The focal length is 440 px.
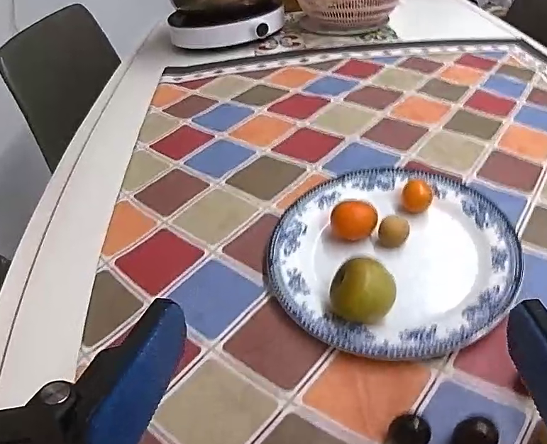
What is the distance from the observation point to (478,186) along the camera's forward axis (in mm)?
420

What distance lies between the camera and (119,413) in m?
0.083

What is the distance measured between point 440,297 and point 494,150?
0.238 m

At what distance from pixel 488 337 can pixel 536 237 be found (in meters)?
0.127

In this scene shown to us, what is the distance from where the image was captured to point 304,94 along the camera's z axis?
62.0 centimetres

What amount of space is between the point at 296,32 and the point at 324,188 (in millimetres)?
554

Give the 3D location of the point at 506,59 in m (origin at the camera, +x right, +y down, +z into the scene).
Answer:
(0.414, -0.291, 0.665)

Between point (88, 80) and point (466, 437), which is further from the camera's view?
point (88, 80)

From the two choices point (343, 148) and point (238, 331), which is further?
point (343, 148)

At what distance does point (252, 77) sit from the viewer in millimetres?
694

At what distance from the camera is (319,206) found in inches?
16.33

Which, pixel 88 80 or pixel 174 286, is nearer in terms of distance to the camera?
pixel 174 286

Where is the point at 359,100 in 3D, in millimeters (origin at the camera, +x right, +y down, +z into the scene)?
(119, -171, 590)

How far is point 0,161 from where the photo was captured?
1062mm

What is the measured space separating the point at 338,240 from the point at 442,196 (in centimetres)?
11.5

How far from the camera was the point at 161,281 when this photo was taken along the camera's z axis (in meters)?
0.382

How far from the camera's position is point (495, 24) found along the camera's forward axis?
82.8 centimetres
